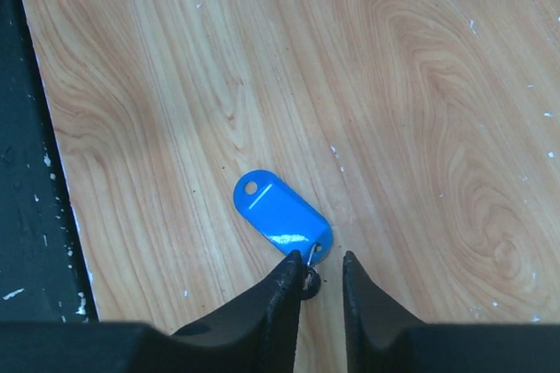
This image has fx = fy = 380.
Operator: Which way to the blue key at pixel <281, 214> from the tool tip, left or right?
Robot: left
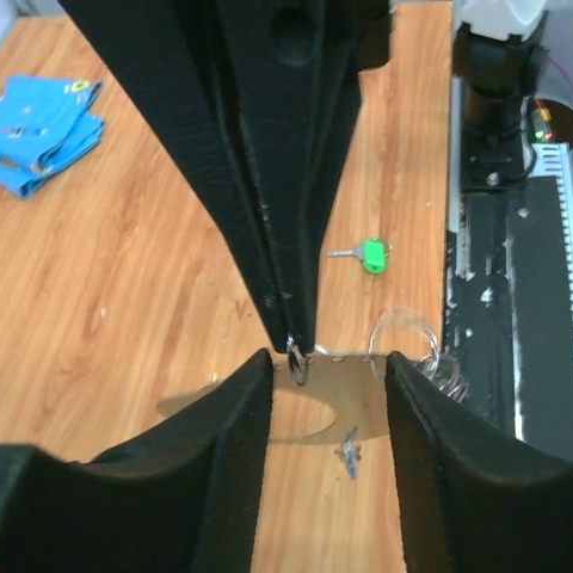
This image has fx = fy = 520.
Operator: Which way to the green-headed key at pixel <367, 253> from the tool tip, left or right?
Robot: right
